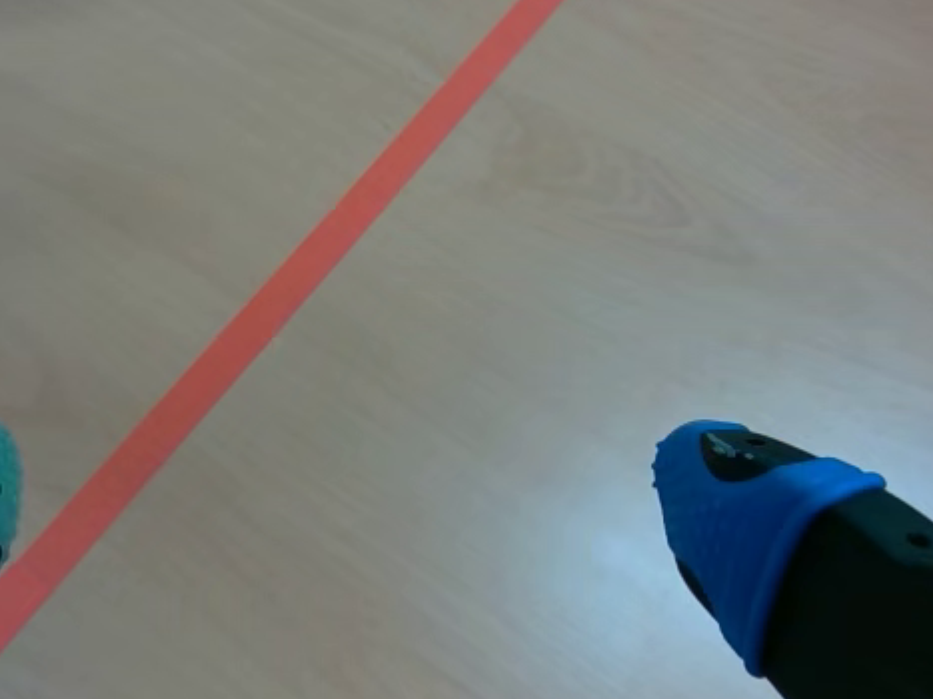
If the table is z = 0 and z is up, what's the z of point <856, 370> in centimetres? 0.0
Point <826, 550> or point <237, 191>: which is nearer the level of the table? point <237, 191>
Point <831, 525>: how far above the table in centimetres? 21.8
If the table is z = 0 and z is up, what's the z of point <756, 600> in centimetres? 20.5
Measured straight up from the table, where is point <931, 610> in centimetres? 22.8
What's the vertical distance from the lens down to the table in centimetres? 29.6
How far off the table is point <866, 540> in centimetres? 22.2
